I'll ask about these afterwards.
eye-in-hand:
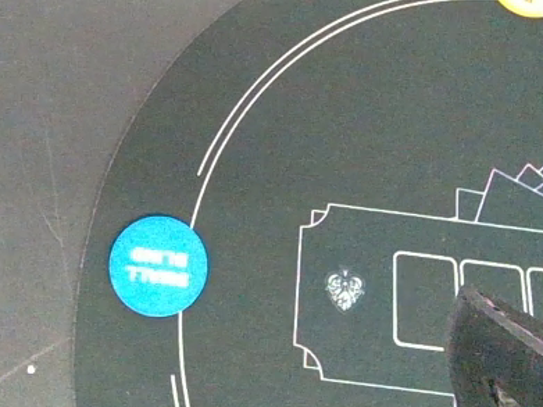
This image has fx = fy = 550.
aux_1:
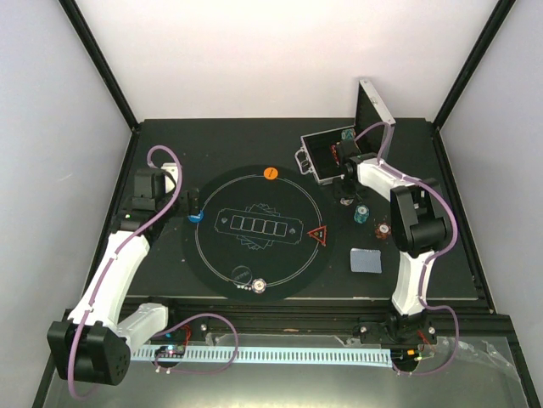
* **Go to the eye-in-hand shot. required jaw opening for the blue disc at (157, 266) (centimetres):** 4.9
